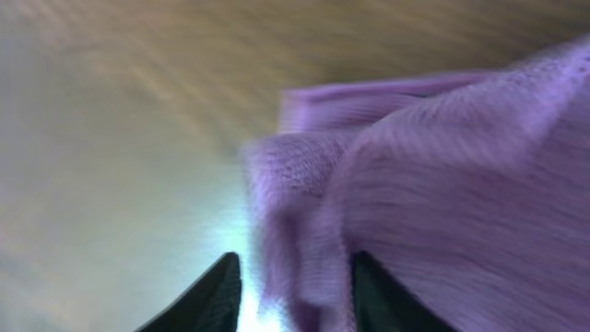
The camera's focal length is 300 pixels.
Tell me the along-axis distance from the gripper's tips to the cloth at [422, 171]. 0.046 metres.
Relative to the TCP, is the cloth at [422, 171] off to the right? Yes.
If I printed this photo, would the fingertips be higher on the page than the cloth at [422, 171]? No.
